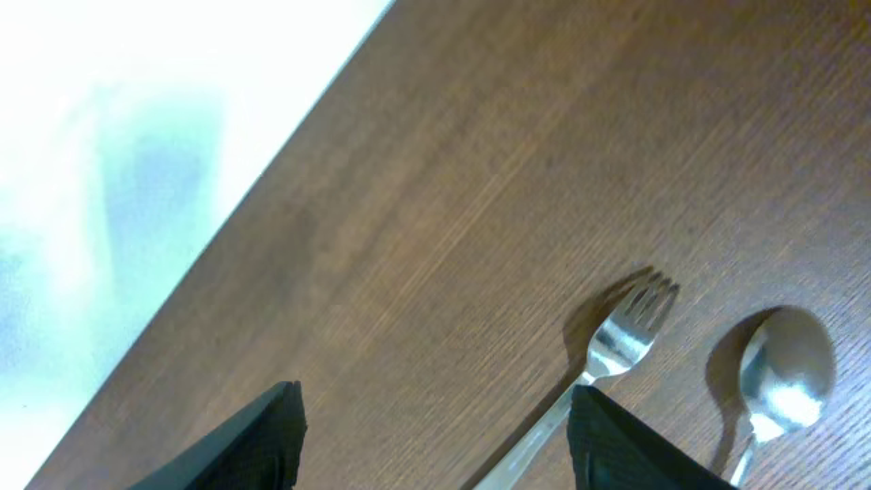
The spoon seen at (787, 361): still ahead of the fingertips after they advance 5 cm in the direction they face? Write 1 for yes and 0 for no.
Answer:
1
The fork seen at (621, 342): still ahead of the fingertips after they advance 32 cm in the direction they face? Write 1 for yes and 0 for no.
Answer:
0
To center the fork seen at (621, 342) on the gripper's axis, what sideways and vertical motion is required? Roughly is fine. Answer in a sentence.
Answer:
Move the gripper 11 cm to the right and 8 cm down.
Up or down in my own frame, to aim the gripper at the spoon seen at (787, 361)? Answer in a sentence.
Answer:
Move down.
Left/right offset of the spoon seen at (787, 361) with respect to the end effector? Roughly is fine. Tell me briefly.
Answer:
Looks like 18 cm to the right.
